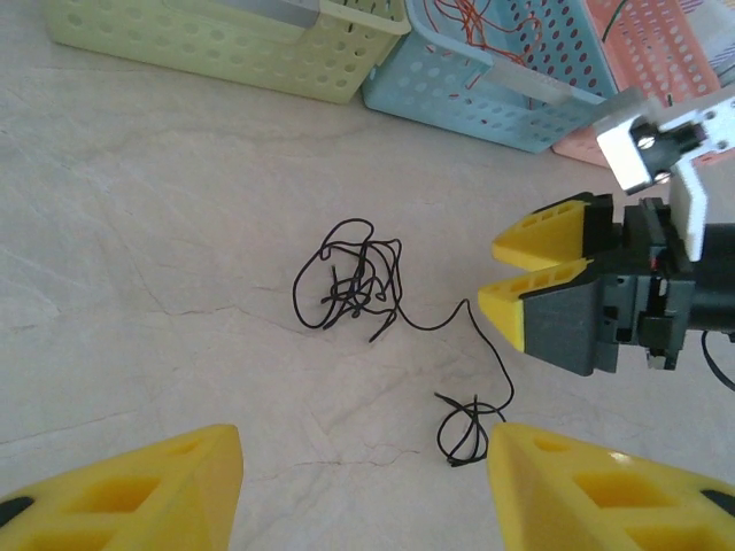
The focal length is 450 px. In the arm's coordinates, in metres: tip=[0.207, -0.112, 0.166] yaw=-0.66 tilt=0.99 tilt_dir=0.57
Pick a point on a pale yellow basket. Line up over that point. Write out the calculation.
Pale yellow basket: at (204, 37)
Spot straight below the gripper: (219, 474)
Offset right in the picture ≈ -0.046 m
Offset up in the picture ≈ 0.234 m
Picture right, in the arm's axes = (cos(yaw), sin(yaw)) = (cos(-0.66), sin(-0.66)) = (0.790, -0.613)
Picture up, in the arm's axes = (-sin(yaw), cos(yaw)) = (0.613, 0.790)
Move = offset right * picture right + offset up * picture up = -0.046 * (0.790, -0.613) + 0.234 * (0.613, 0.790) = (0.107, 0.213) m
Target = tip + move = (0.207, -0.112) + (0.107, 0.213) = (0.314, 0.101) m
Distance to move = sqrt(0.107^2 + 0.213^2) = 0.238 m
Lined up to begin with (within 0.02 m)? 0.238 >= 0.02, so no
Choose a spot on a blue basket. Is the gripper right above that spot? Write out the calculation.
Blue basket: at (438, 80)
Spot straight below the gripper: (219, 474)
Offset right in the picture ≈ 0.110 m
Offset up in the picture ≈ 0.258 m
Picture right, in the arm's axes = (cos(yaw), sin(yaw)) = (cos(-0.66), sin(-0.66)) = (0.790, -0.613)
Picture up, in the arm's axes = (-sin(yaw), cos(yaw)) = (0.613, 0.790)
Move = offset right * picture right + offset up * picture up = 0.110 * (0.790, -0.613) + 0.258 * (0.613, 0.790) = (0.245, 0.136) m
Target = tip + move = (0.207, -0.112) + (0.245, 0.136) = (0.452, 0.024) m
Distance to move = sqrt(0.245^2 + 0.136^2) = 0.280 m
Lined up (within 0.02 m)? 0.280 >= 0.02, so no
